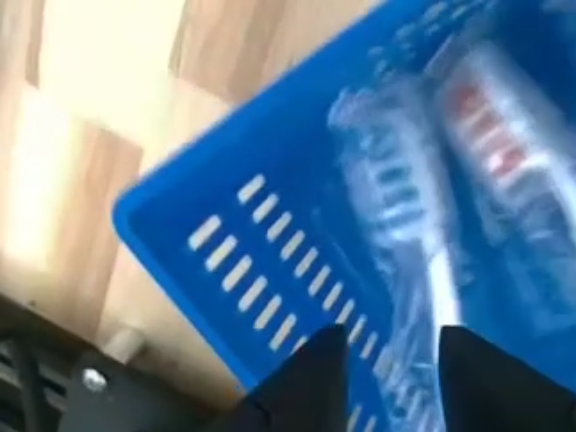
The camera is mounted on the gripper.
Measured against the claw, the blue slatted bin at <288, 288> lies left.
Depth-wise, along the approach, the blue slatted bin at <288, 288> lies in front of the fingers by 2.3 inches.
